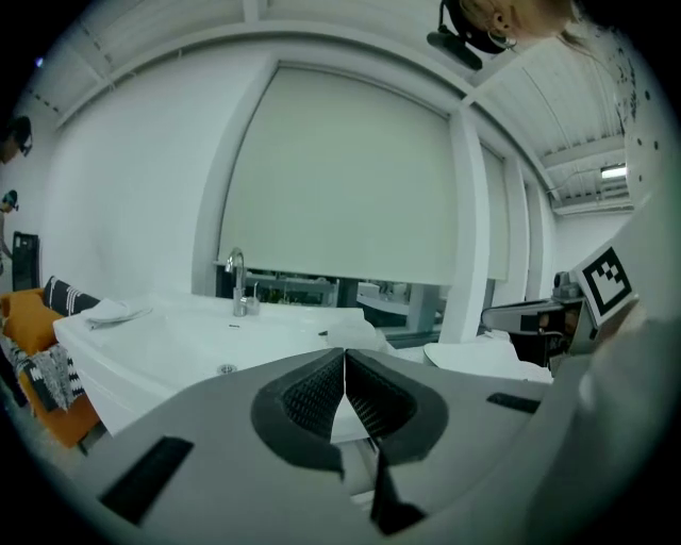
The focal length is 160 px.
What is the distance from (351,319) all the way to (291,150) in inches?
36.39

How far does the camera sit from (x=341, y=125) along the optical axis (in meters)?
0.803

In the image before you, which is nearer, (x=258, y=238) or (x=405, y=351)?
(x=258, y=238)

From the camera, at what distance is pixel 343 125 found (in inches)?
31.72

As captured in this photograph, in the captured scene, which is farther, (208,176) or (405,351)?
(405,351)

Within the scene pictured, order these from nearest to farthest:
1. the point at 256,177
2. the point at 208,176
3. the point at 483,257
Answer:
the point at 208,176, the point at 256,177, the point at 483,257

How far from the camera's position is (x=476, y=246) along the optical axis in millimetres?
906

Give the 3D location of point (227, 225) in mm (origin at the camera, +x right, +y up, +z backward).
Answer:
(-593, 233, -718)

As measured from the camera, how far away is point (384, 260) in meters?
0.922

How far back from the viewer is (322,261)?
845 millimetres

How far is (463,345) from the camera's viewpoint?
83.7 centimetres

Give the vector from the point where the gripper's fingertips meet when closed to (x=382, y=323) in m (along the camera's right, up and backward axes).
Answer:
(0.417, -0.493, -1.457)

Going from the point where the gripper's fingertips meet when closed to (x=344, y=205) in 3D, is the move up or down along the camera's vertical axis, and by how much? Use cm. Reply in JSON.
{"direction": "up", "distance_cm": 40.5}

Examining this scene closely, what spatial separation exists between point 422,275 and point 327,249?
0.650m

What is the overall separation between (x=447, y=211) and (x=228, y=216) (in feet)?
4.635

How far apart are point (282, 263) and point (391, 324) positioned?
127.2 cm

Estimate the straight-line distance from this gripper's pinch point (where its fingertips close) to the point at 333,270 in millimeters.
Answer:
755

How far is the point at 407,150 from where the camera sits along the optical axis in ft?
2.992

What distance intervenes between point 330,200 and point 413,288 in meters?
1.141

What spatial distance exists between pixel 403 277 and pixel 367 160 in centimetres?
75.6

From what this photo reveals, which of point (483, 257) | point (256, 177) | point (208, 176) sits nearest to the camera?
point (208, 176)

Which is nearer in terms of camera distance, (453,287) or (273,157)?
(273,157)

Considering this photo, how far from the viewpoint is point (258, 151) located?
0.717 m

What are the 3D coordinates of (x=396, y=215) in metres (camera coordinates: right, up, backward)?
(0.337, 0.331, -0.920)

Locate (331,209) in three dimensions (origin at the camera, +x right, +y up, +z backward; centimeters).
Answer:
(-5.1, 32.8, -83.2)

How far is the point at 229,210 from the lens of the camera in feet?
2.342

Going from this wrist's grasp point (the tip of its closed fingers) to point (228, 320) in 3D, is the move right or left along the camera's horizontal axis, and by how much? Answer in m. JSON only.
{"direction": "left", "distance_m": 0.422}
